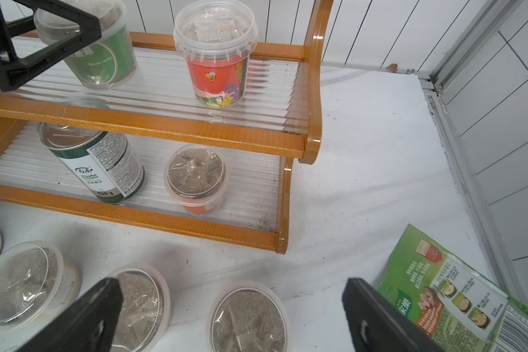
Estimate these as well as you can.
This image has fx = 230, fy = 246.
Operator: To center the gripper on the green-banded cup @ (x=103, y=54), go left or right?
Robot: left
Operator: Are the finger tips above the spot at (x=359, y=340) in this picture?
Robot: yes
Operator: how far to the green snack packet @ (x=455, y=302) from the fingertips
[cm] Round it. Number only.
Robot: 32
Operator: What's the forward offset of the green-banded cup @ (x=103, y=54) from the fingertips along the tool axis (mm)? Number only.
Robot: 168
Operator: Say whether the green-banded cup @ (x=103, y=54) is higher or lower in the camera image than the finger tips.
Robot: higher
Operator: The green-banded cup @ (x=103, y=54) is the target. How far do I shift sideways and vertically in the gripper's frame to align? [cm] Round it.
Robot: left: 12 / up: 7
